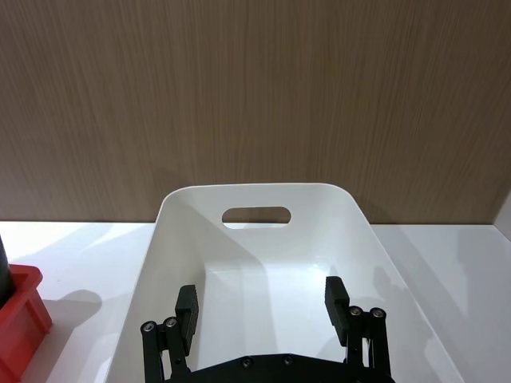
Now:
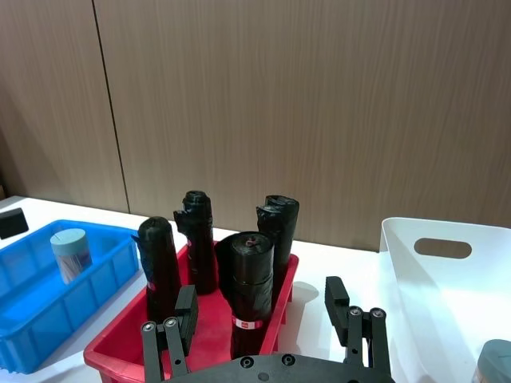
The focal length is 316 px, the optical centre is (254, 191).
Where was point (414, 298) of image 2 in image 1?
[229, 284]
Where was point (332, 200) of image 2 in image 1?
[128, 163]
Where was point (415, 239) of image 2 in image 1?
[223, 211]
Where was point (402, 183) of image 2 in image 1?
[210, 132]
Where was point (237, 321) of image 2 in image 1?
out of view
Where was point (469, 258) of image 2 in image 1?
[289, 226]
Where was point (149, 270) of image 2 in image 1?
out of view
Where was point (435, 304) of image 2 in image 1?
[253, 288]
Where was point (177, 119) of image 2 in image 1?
out of view
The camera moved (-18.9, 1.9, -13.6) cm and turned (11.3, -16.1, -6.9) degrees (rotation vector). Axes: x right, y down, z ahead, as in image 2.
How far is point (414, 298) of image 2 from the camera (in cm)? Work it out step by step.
Same point in image 1: (229, 284)
Lens distortion: small
Corrected for the turn = (229, 284) rotated by (-11.3, 16.1, 6.9) degrees = (304, 360)
Parallax in x = 304 - 414 = -110 px
Pixels from centre = 304 - 254 = 50 px
Depth = (focal length × move right - pixels from centre × move ahead) / parallax = (316 × (-18.9) - 50 × (-13.6)) / (-110) = (-5972.4 - (-680)) / (-110) = -5292.4 / (-110) = 48.1 cm
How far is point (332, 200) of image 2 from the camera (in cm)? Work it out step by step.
Same point in image 1: (128, 163)
Lens distortion: small
Corrected for the turn = (128, 163) rotated by (-11.3, 16.1, 6.9) degrees = (223, 217)
Parallax in x = 223 - 332 = -109 px
Pixels from centre = 223 - 254 = -31 px
Depth = (focal length × move right - pixels from centre × move ahead) / parallax = (316 × (-18.9) - (-31) × (-13.6)) / (-109) = (-5972.4 - 421.6) / (-109) = -6394 / (-109) = 58.7 cm
